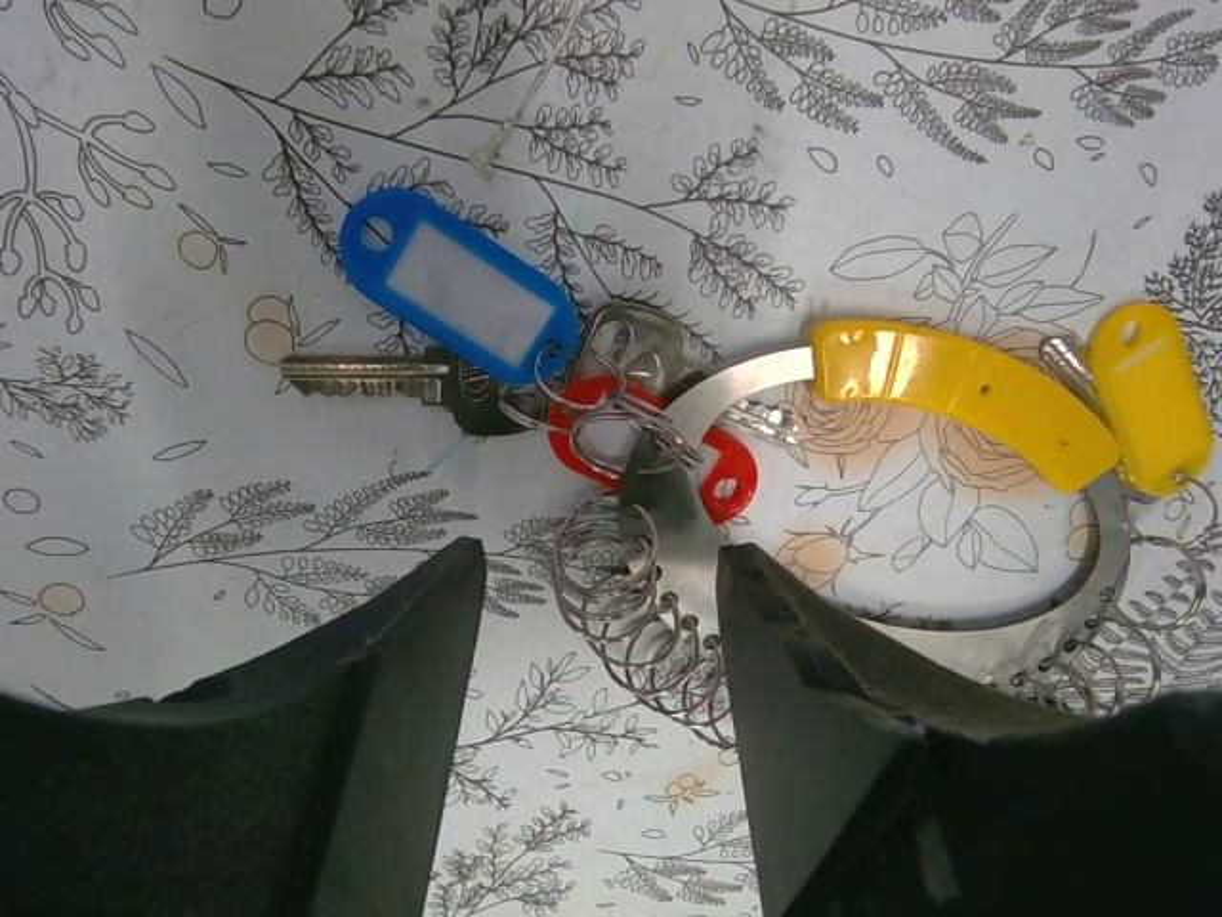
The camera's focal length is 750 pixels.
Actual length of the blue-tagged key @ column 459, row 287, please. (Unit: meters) I'd say 0.050 m.
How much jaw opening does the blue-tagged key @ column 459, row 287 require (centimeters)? I'd say 2.2 cm.
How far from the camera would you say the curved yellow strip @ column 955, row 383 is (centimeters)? It's roughly 15.9 cm from the lens.
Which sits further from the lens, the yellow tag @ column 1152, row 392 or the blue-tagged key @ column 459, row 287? the yellow tag
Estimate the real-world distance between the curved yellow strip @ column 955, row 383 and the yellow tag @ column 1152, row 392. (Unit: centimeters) ~5.1 cm
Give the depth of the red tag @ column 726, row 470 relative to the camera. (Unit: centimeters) 16.3 cm, roughly.
